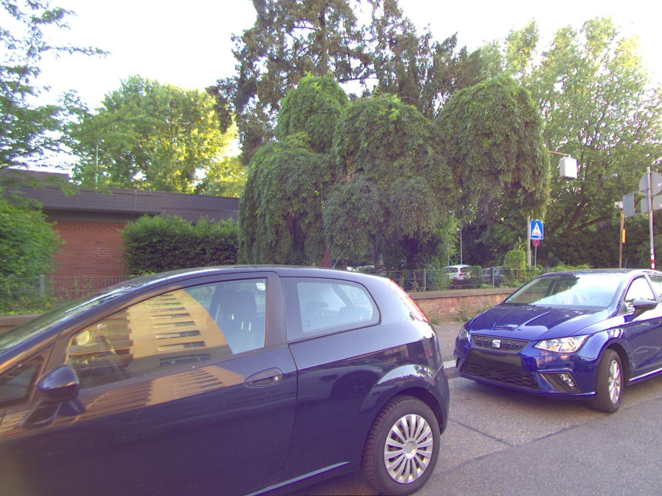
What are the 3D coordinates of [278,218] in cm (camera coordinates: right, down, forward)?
(-125, -70, 993)

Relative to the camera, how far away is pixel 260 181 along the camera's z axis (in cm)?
1017

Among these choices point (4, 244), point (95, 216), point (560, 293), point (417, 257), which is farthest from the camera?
point (95, 216)

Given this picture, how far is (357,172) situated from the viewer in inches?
373

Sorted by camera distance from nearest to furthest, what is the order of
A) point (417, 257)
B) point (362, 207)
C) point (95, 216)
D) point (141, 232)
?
point (362, 207), point (417, 257), point (141, 232), point (95, 216)

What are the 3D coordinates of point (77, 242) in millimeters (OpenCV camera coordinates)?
(-9022, -190, 15073)

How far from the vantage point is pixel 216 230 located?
1445 centimetres

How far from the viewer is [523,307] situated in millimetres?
4767

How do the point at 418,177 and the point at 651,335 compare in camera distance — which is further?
the point at 418,177

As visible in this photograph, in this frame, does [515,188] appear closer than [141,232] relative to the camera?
Yes

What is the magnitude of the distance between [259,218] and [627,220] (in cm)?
2883

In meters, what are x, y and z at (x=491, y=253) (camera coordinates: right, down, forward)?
(16.35, 0.55, 40.61)

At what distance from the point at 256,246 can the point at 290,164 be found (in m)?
2.20

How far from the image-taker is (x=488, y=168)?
8948 mm

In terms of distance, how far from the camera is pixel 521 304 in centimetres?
500

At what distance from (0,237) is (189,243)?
304 inches

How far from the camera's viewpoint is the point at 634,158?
25.1m

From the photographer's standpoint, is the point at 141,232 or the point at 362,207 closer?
the point at 362,207

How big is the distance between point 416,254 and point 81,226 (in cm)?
1199

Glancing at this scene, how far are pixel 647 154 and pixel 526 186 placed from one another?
2097 cm

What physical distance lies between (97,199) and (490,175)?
1300 centimetres

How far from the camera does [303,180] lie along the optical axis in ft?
31.9

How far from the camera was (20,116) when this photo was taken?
8146 millimetres
